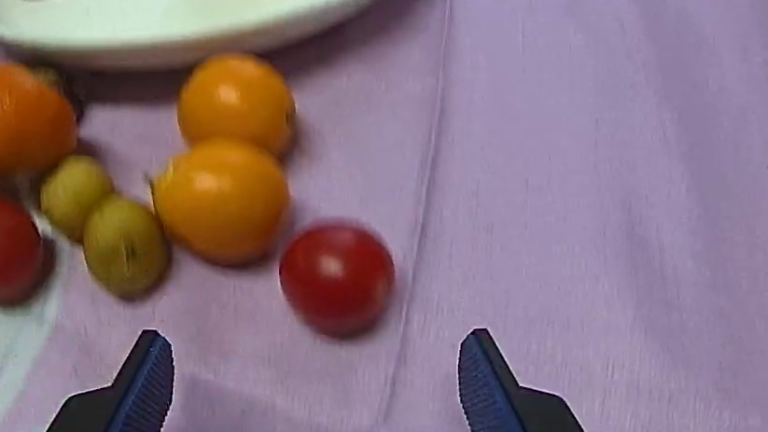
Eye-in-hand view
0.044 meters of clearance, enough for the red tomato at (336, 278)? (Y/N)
Y

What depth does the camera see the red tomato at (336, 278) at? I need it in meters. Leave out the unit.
0.144

